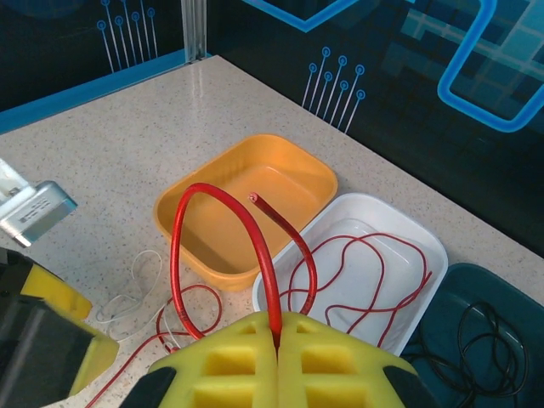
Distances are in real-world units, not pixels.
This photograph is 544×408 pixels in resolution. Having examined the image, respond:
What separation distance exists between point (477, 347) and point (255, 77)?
641 millimetres

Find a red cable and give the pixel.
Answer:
(176,231)

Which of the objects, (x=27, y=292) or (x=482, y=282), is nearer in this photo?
(x=27, y=292)

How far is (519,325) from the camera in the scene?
0.414 metres

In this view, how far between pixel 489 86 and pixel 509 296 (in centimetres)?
28.6

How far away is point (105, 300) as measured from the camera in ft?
1.280

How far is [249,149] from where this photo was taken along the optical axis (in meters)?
0.518

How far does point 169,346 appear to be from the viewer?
0.369 meters

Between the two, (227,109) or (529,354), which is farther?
(227,109)

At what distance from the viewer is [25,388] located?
17.3 centimetres

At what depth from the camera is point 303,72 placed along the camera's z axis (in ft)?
2.140

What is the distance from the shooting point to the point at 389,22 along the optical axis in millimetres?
504

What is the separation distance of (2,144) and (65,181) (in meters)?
0.134

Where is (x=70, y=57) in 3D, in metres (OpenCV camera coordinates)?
(-0.376, -0.279, 0.612)

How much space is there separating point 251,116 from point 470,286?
1.531 ft

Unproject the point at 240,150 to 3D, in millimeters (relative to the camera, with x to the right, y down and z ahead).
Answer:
(-50, -86, 505)

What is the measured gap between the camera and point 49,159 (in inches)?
20.16

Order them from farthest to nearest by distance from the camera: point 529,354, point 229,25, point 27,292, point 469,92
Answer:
point 229,25 > point 469,92 > point 529,354 > point 27,292
